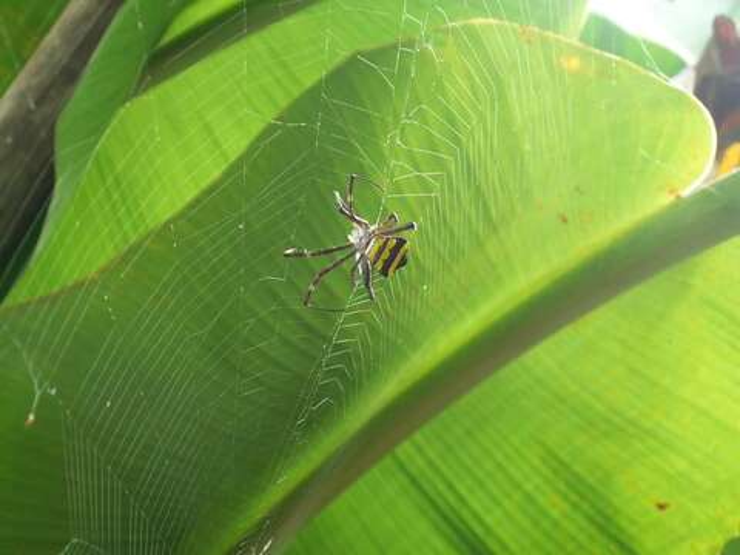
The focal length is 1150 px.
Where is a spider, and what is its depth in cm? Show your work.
Pixel: (361, 245)
Edges: (304, 296), (415, 222)
Size in the image = sqrt((415 - 304)**2 + (296 - 222)**2) = 133 px
Actual size ~ 3.6 cm
Depth = focal length * actual size / size in the image = 1150 * 3.6 / 133 = 31.1 cm
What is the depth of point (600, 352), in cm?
28.9
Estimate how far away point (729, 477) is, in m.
0.273
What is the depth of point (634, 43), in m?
0.382
